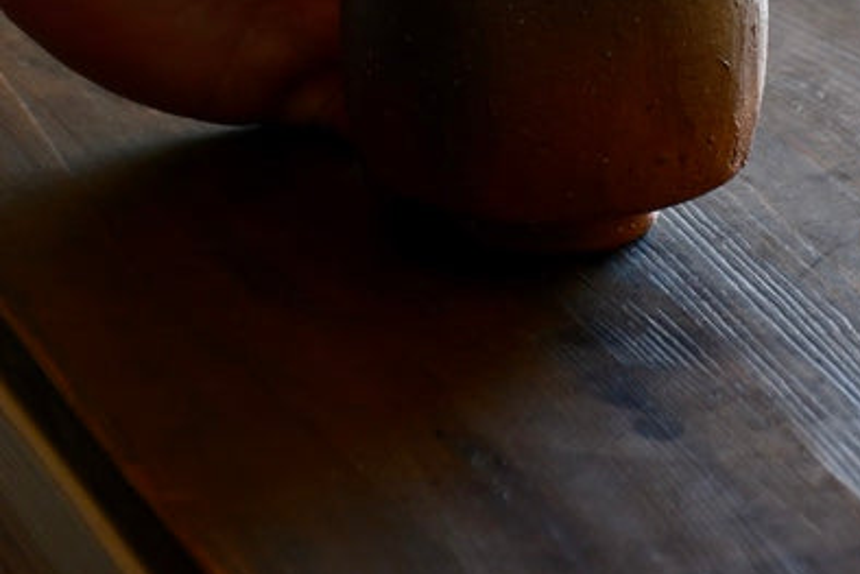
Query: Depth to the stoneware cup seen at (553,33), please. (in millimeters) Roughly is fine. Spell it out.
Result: One thousand twenty-three millimetres.
